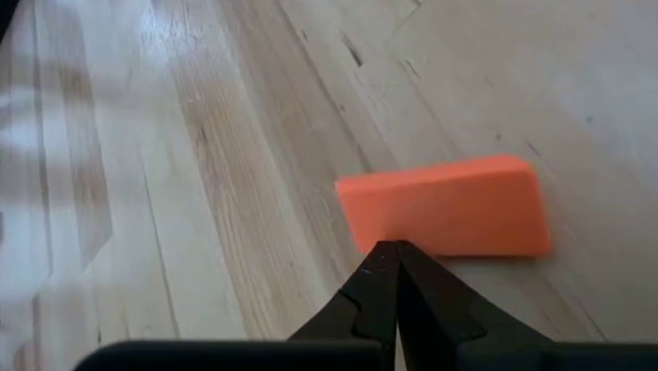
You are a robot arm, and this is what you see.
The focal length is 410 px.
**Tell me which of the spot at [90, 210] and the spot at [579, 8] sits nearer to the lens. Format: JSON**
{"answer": "spot at [579, 8]"}

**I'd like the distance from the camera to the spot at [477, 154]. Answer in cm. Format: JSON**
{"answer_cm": 8.6}

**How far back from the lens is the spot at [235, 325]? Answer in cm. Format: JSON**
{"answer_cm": 13.2}

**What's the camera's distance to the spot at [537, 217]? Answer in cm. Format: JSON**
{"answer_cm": 7.3}

